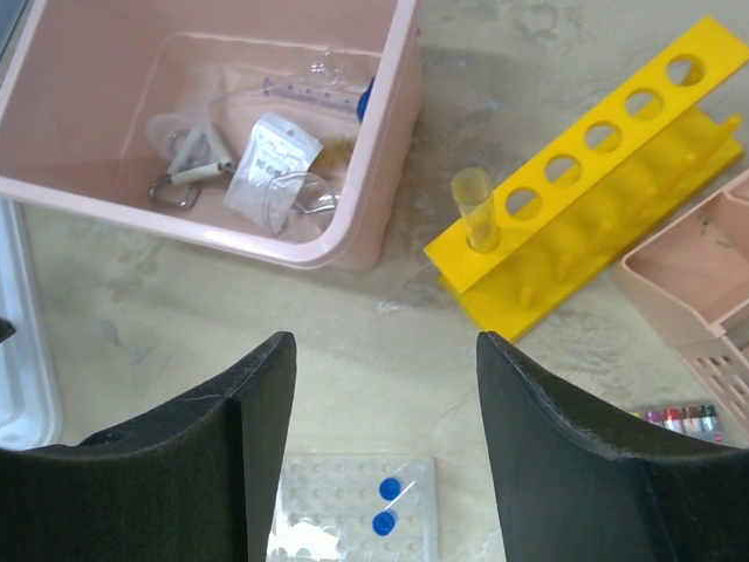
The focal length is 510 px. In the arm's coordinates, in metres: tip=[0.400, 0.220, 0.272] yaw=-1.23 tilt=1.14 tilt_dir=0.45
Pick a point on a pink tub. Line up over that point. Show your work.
Pink tub: at (107, 52)
Going straight down, the gripper lands at: (465, 384)
Offset right in the picture ≈ -0.276 m
Offset up in the picture ≈ 0.269 m
Picture right, in the arm's axes = (cos(yaw), sin(yaw)) = (cos(-1.23), sin(-1.23)) = (0.334, -0.942)
Picture up, in the arm's axes = (-sin(yaw), cos(yaw)) = (0.942, 0.334)
Move = offset right · picture right + offset up · picture up = -0.276 · (0.334, -0.942) + 0.269 · (0.942, 0.334) = (0.161, 0.350) m
Target = tip + move = (0.400, 0.220) + (0.161, 0.350) = (0.561, 0.570) m
Length of the move = √(0.161² + 0.350²) = 0.385 m
Lined up before the move (within 0.02 m)? 0.385 ≥ 0.02, so no
